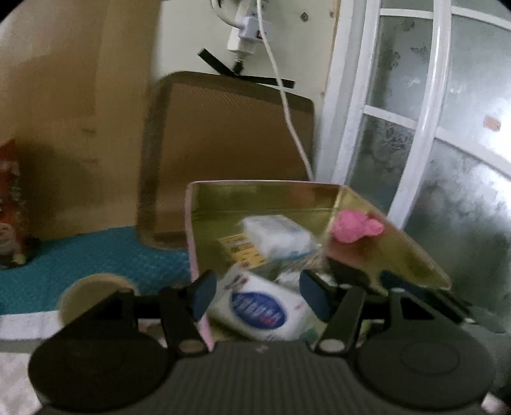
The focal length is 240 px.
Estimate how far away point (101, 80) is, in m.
0.256
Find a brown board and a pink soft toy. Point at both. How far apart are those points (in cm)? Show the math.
Brown board: pixel (230, 134), depth ≈ 40.4 cm
Pink soft toy: pixel (354, 227), depth ≈ 36.3 cm
Offset across the image ≈ 26.4 cm
Depth offset = 40.4 - 36.3 = 4.1 cm
Straight-line distance = √(offset across the image² + depth offset²) = √(26.4² + 4.1²) = 26.7 cm
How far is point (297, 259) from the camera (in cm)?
29.7
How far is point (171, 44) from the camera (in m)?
0.291
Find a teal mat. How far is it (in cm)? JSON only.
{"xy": [96, 259], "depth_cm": 27.8}
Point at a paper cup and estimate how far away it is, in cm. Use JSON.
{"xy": [96, 287], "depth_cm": 17.3}
